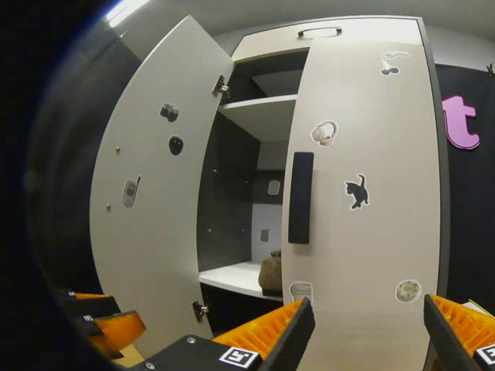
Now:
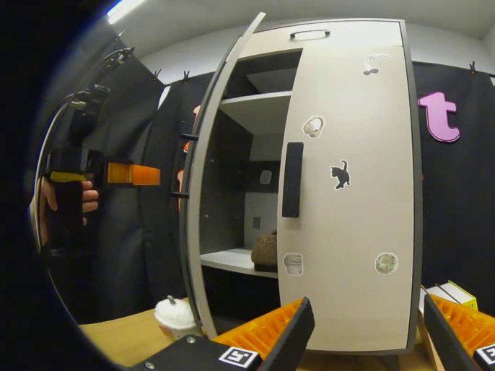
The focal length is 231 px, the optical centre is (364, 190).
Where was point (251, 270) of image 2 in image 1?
[258, 293]
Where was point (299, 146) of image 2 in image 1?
[307, 156]
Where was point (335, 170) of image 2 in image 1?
[350, 186]
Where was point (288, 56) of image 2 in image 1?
[294, 56]
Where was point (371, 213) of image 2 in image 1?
[392, 234]
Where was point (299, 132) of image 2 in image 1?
[307, 139]
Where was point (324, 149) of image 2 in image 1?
[337, 158]
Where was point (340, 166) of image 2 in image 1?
[357, 181]
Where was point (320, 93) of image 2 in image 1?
[331, 96]
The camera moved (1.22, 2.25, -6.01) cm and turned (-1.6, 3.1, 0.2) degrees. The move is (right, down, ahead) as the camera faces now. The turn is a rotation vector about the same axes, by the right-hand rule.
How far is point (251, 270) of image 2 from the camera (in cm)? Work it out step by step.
Same point in image 1: (258, 293)
Lens distortion: too large to triangulate
Estimated depth ≈ 45.6 cm
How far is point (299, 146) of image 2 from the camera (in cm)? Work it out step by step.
Same point in image 1: (307, 156)
Lens distortion: too large to triangulate
Estimated depth ≈ 39.8 cm
